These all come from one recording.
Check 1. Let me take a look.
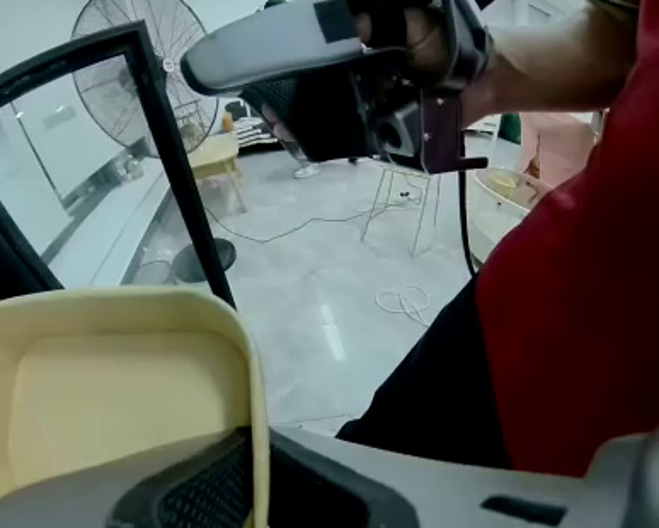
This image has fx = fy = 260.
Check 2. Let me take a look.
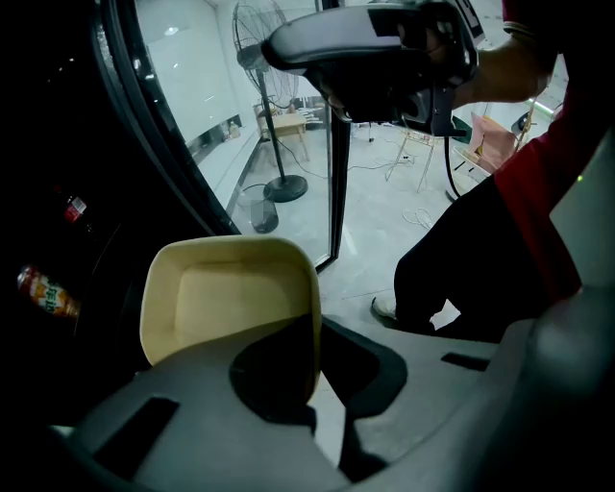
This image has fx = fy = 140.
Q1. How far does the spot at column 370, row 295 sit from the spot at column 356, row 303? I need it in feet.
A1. 0.3 feet.

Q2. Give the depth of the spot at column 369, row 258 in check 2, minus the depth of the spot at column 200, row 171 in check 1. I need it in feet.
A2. -2.5 feet.

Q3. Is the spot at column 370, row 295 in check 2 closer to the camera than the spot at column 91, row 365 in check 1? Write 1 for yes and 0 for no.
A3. 0

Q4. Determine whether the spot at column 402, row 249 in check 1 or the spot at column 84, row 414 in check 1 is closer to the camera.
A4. The spot at column 84, row 414 in check 1.

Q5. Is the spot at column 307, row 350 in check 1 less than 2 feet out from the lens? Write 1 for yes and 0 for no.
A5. 0

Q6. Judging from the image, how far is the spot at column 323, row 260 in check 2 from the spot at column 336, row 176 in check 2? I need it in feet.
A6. 1.5 feet.

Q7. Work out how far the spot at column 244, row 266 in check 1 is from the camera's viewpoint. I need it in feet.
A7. 4.6 feet.

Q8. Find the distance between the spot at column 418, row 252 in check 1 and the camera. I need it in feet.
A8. 5.0 feet.

